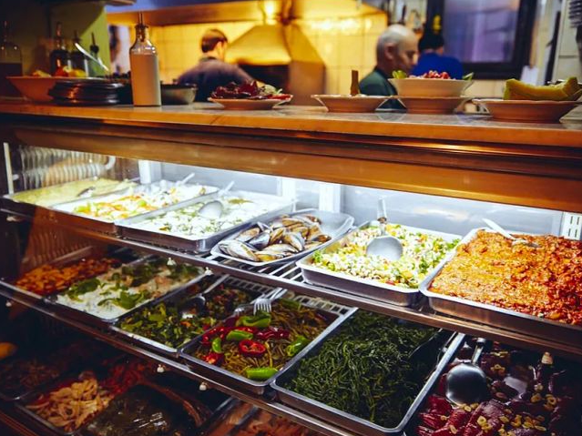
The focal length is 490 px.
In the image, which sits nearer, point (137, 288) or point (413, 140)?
point (413, 140)

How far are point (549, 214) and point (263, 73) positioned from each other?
209 inches

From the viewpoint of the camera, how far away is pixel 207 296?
3.01 metres

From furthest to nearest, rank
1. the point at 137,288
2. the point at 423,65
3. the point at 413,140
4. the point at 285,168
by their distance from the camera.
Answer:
the point at 423,65 > the point at 137,288 > the point at 285,168 > the point at 413,140

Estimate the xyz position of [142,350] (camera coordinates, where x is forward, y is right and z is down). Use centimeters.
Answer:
(243, -74, 66)

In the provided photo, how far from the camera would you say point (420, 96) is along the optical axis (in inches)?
77.0

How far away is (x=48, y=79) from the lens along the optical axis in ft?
9.06

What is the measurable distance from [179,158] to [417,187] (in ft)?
3.63

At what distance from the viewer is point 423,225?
8.30 ft

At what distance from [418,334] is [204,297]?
1.29 meters

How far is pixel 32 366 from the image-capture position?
3149mm

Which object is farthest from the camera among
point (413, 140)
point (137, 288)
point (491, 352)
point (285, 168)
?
point (137, 288)

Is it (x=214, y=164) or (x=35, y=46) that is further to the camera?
(x=35, y=46)

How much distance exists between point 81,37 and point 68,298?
7.06ft

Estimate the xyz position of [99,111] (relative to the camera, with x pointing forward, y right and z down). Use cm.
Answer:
(234, -92, -51)

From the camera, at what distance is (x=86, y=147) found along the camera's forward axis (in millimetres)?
2523

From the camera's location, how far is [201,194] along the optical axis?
3185 millimetres

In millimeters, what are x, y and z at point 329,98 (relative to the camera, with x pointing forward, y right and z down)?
(2041, 159, -496)

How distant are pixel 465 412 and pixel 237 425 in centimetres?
116

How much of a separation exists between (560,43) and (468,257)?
3386mm

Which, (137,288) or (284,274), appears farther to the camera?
(137,288)

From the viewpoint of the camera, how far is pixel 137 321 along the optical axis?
267 cm

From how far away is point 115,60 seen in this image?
342 inches
